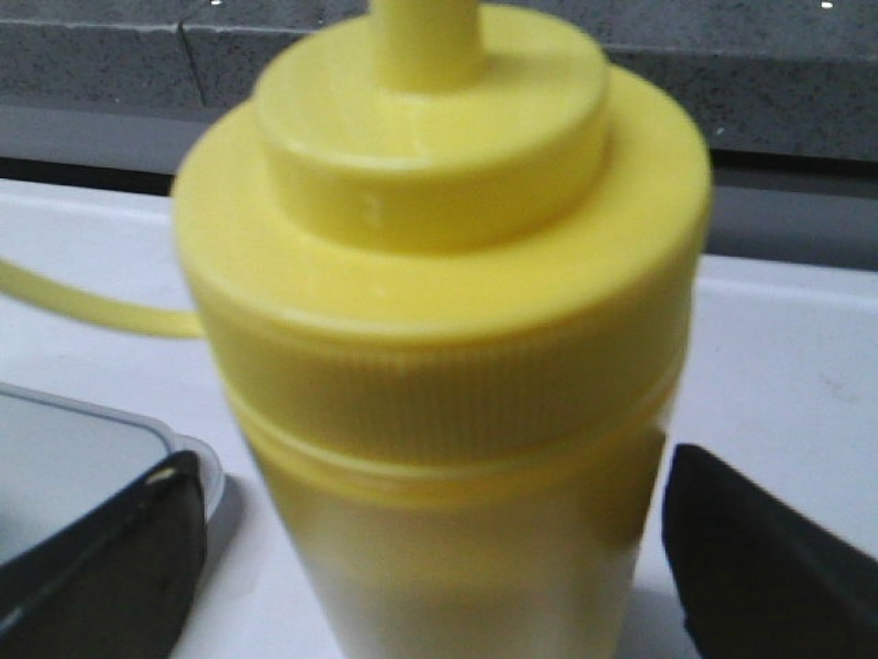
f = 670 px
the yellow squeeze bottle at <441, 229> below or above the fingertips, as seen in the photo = above
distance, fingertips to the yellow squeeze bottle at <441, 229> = 6.9 cm
